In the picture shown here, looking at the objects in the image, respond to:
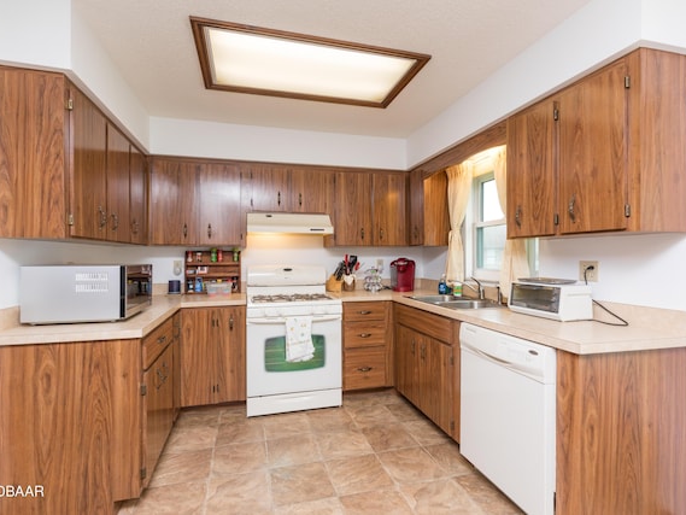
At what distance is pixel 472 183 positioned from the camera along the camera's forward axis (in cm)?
323

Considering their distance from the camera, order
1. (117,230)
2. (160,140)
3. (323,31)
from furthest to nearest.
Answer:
(160,140)
(117,230)
(323,31)

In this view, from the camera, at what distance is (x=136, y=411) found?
65.4 inches

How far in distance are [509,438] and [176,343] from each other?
2280 mm

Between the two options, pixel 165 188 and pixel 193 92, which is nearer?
pixel 193 92

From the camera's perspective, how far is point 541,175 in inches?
77.8

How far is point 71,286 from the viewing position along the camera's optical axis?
174 centimetres

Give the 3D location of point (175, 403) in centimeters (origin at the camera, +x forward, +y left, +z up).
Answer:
(252, 126, -109)

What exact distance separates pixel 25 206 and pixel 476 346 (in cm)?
244

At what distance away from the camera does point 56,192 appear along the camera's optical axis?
163 centimetres

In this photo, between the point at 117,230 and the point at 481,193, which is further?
the point at 481,193

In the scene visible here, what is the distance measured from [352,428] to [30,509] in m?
1.83

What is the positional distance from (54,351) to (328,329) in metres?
1.82

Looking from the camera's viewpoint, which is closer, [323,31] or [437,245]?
[323,31]

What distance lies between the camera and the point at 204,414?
2756mm

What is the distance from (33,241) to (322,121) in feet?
7.55

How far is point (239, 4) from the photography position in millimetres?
1633

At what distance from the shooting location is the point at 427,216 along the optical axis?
3.40 meters

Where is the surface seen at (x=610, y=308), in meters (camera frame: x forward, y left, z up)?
(1.87, -1.43, -0.27)

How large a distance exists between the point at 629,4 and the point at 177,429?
357 centimetres

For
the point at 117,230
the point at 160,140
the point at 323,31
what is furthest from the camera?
the point at 160,140

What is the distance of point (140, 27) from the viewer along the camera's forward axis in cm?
179

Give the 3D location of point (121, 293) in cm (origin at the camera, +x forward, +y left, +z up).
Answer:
(182, 121, -20)
